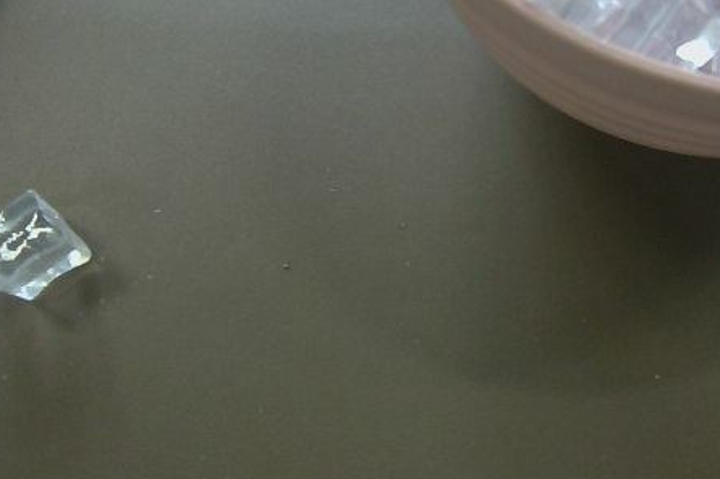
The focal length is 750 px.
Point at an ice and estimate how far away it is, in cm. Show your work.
Position in the image: (26, 246)
Edge pixels: (0, 210), (50, 282)
Apparent span = sqrt((50 - 0)**2 + (282 - 210)**2) = 88 px
Real span ~ 2.7 cm
Depth = focal length * real span / apparent span = 750 * 2.7 / 88 = 23.0 cm
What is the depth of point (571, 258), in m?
0.234
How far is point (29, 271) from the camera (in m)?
0.217
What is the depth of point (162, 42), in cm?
26.2
